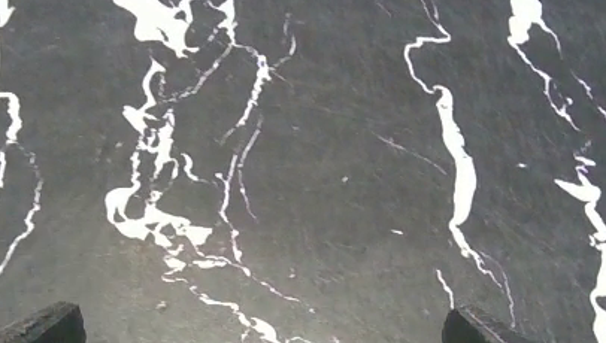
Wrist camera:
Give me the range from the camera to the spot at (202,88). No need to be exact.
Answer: Around 205 millimeters.
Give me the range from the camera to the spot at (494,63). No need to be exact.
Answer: Around 220 millimeters.
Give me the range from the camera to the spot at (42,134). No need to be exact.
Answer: Around 193 millimeters.
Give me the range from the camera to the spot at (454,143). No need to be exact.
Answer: Around 203 millimeters.
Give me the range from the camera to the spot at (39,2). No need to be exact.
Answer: Around 217 millimeters.
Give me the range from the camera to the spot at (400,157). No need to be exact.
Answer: Around 199 millimeters.
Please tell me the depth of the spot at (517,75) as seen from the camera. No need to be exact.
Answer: Around 219 millimeters.
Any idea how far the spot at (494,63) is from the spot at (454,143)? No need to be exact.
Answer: Around 36 millimeters.
